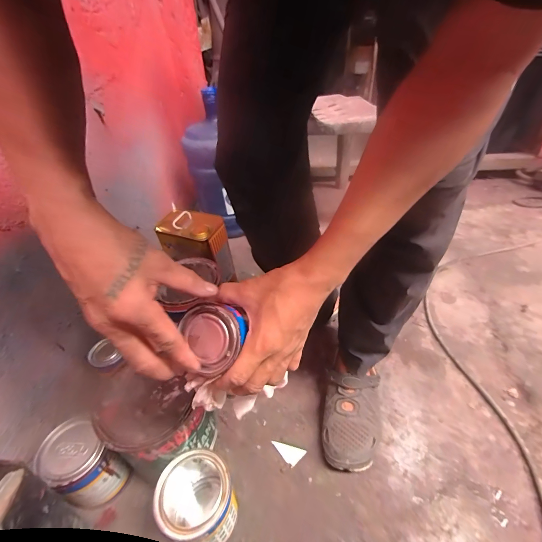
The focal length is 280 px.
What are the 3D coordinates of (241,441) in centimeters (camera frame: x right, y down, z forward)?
(-6.0, 34.5, 57.3)

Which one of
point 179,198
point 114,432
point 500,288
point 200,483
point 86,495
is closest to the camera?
point 114,432

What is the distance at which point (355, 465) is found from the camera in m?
0.49

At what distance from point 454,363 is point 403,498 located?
321 mm

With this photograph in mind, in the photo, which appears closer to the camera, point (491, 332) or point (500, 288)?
point (491, 332)

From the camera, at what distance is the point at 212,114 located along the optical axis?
926 millimetres

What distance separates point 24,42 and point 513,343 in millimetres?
955

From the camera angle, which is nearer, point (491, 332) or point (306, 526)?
point (306, 526)

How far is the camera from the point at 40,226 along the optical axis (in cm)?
22.3

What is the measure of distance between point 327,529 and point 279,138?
648 millimetres

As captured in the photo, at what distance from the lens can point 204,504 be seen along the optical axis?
489 mm

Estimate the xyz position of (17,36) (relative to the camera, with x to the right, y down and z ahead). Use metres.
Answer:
(-0.204, -0.189, 0.228)

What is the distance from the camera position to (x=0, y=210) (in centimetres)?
43.4

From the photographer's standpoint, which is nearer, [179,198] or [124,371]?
[124,371]

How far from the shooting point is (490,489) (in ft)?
1.55

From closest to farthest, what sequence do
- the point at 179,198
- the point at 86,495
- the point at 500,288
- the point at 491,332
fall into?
the point at 86,495
the point at 491,332
the point at 500,288
the point at 179,198

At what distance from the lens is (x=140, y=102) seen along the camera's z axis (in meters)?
0.83

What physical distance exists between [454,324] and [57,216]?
85.0 centimetres

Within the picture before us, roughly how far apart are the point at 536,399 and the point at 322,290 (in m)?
0.59

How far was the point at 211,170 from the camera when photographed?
94.2 centimetres

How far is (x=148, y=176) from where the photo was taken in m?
0.86

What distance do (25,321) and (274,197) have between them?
1.554 ft

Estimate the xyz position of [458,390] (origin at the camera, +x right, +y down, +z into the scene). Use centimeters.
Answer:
(40.4, 25.7, 61.1)
